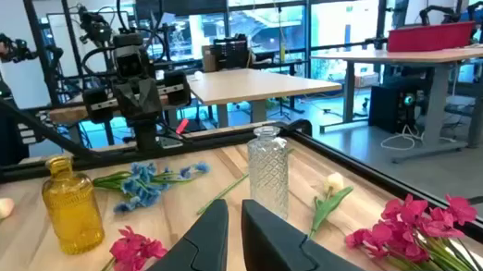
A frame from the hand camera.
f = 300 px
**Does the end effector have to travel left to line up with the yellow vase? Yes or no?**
Yes

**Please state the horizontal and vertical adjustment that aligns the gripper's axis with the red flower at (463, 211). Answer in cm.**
The gripper should go 27.0 cm right and 11.1 cm down.

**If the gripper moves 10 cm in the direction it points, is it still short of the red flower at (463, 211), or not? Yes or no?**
Yes

